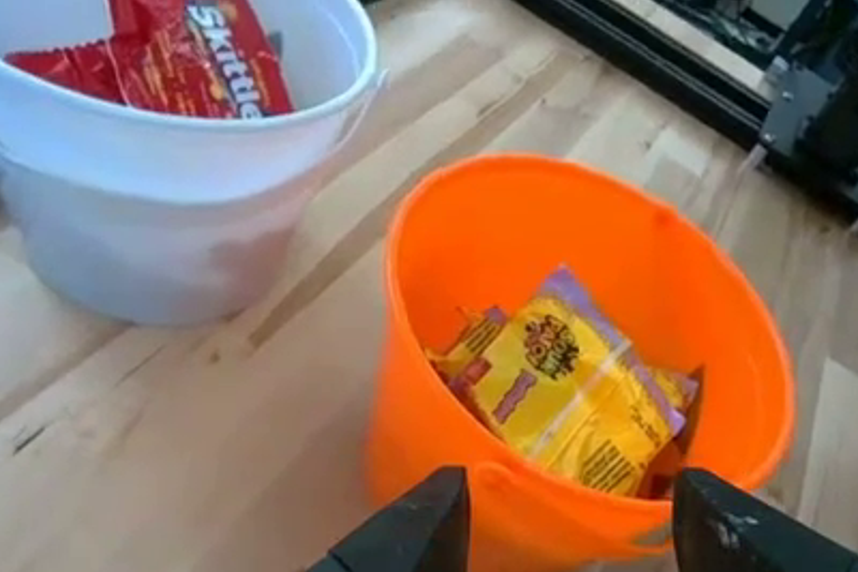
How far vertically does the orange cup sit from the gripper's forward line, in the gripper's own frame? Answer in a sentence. In the wrist view, the vertical jog that puts the tool tip in line with the orange cup is 24 mm up.
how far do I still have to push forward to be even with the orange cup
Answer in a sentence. Counting only the direction the gripper points, the orange cup is ahead of the jaw tips by 179 mm.
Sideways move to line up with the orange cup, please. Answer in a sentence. To line the gripper up with the orange cup, it needs to move 14 mm to the left.
